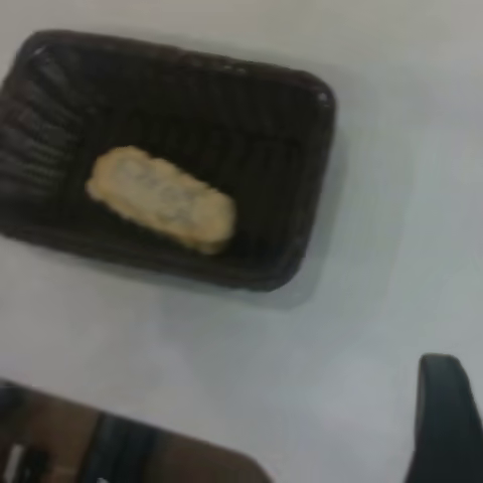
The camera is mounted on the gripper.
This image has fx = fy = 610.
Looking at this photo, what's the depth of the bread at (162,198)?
About 56.7cm

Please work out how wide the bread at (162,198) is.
About 6.3cm

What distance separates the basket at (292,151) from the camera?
About 60.9cm

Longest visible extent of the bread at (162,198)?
About 15.2cm

